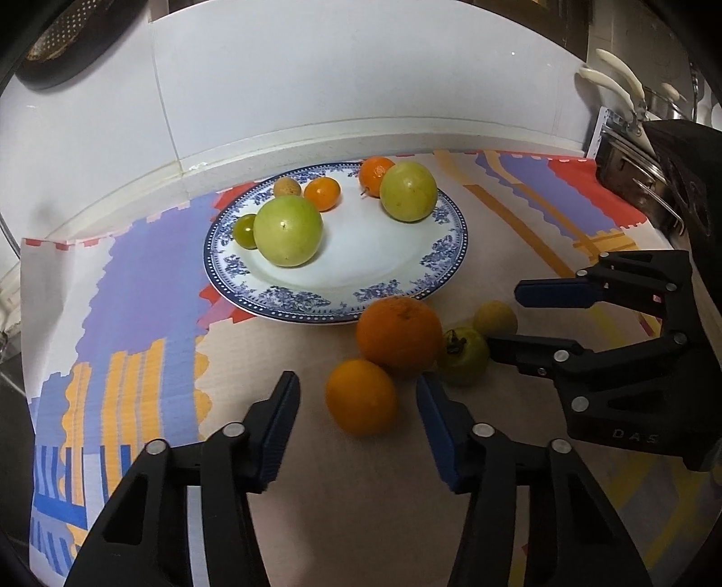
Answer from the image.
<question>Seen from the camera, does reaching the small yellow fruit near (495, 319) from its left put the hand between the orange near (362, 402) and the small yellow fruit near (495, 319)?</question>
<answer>yes</answer>
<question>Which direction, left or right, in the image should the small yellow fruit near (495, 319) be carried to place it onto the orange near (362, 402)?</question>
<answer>left</answer>
